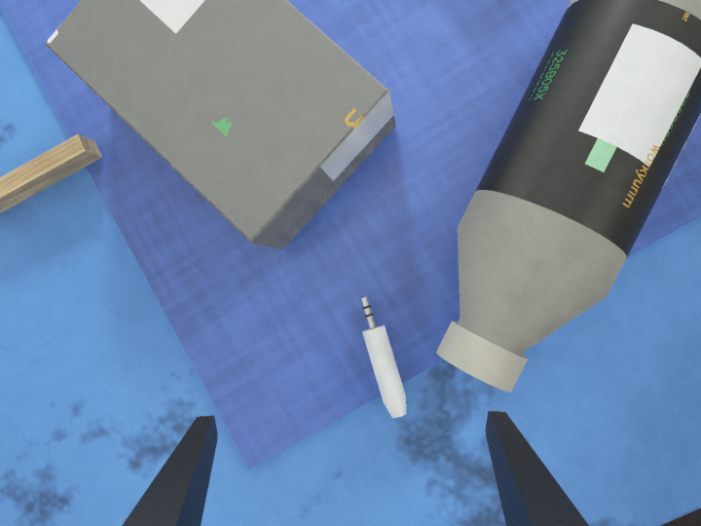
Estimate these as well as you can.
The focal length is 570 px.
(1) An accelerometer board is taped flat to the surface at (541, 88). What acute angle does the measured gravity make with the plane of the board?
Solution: Roughly 31°
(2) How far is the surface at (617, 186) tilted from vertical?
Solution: Roughly 69°
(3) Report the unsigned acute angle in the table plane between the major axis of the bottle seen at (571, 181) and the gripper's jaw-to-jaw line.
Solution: Roughly 63°
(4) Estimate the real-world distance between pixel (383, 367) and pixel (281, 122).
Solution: Roughly 104mm
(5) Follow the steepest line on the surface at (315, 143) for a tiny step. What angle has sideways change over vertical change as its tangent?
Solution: Roughly 90°
